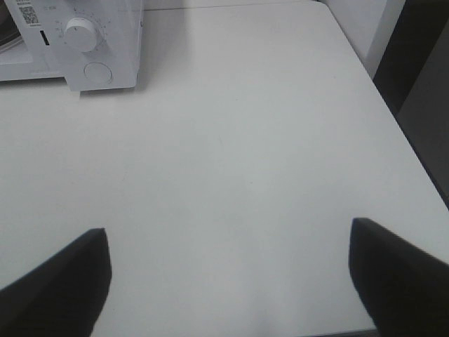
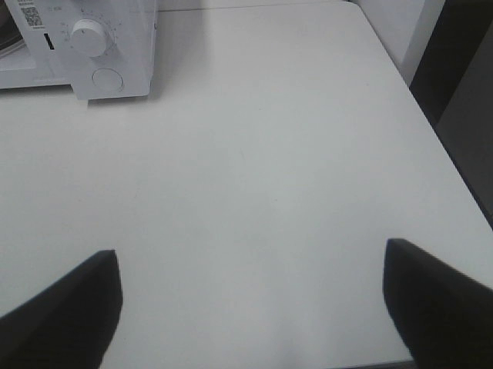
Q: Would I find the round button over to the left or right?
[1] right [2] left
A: [2] left
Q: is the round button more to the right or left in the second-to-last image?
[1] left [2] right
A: [1] left
